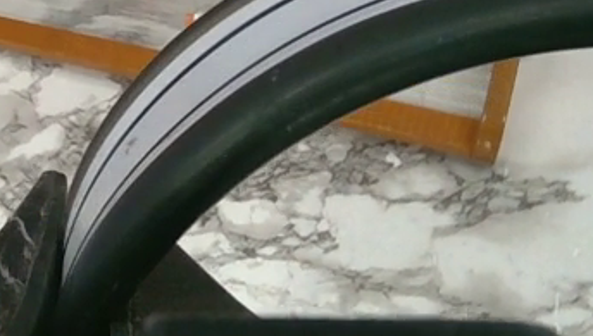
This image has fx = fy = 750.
| estimated 3D distance, the point at <224, 54> to the point at <54, 104> | 41.1 cm |
| 3D dist the point at <230, 240> to the point at <7, 23> | 20.6 cm |
| camera proximity the point at <224, 54> vs the point at <447, 267> | the point at <224, 54> |
| the point at <69, 71> distance from the point at <447, 267> | 25.6 cm |
